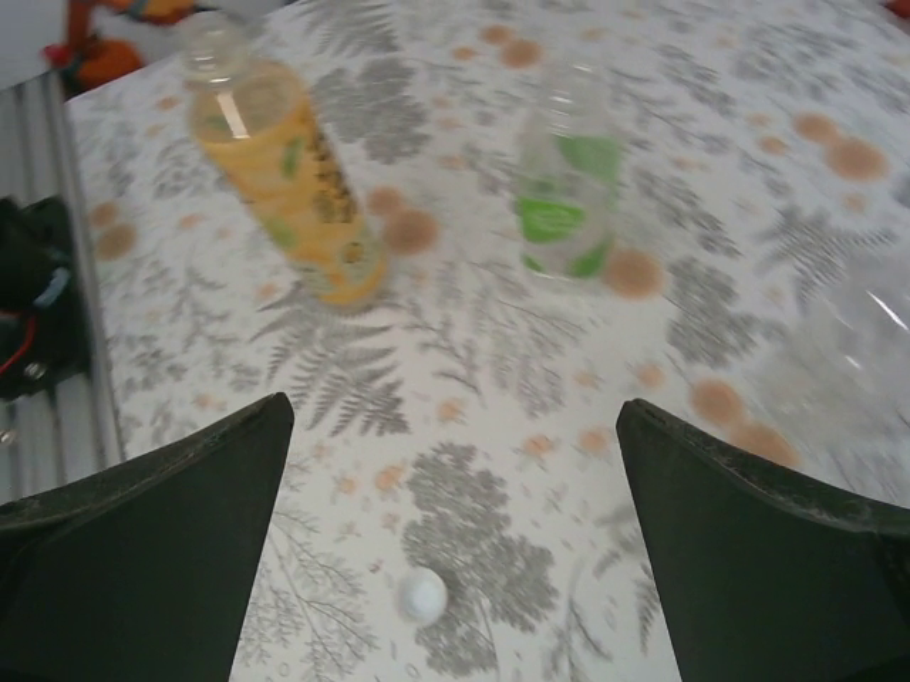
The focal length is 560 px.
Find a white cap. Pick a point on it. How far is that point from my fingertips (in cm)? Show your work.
Where the fingertips would meet: pixel (451, 410), depth ≈ 14.9 cm
White cap: pixel (420, 593), depth ≈ 32.2 cm
Forward = object depth − fingertip depth = 32.2 − 14.9 = 17.3 cm
Right of the fingertips ≈ -2.0 cm
Down from the fingertips ≈ 12.8 cm
Distance = √(forward² + right² + down²) = √(17.3² + (-2.0)² + 12.8²) = 21.6 cm
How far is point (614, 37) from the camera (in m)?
0.52
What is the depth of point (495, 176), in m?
0.46
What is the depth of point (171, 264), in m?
0.47
